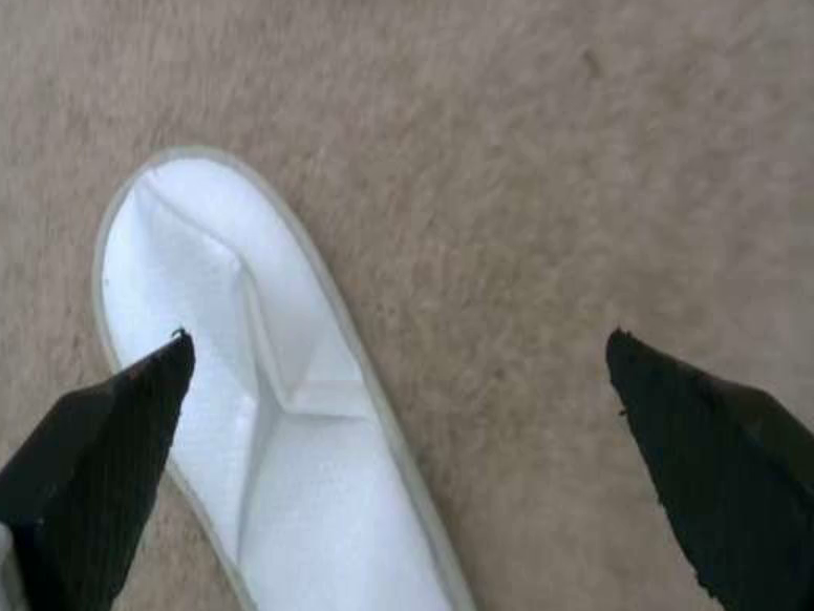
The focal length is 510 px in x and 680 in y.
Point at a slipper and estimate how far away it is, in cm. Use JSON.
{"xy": [296, 471], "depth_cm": 19.5}
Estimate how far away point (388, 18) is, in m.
0.271
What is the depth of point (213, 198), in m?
0.244
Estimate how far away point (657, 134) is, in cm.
21.8
